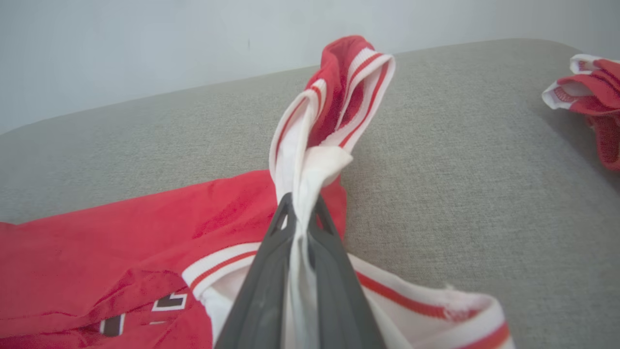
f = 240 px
camera-to-surface at (536, 254) distance ... 12.8 cm
the surface at (454, 220) range from camera ... 14.6 cm
the surface at (71, 318) distance from lens ... 13.4 cm
real distance the surface at (536, 254) to the surface at (404, 261) ... 7.3 cm
depth difference (the surface at (65, 48) farther than the surface at (404, 261)) ... 33.9 cm
farther from camera (the surface at (454, 232) vs the surface at (194, 191)) ... The surface at (194, 191)
